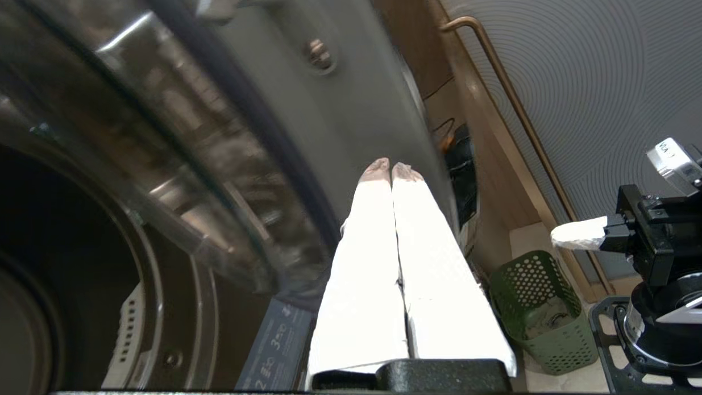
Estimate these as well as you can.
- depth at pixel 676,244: 360 mm.
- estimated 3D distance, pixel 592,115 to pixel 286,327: 892 mm.
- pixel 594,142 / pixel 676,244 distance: 735 mm.
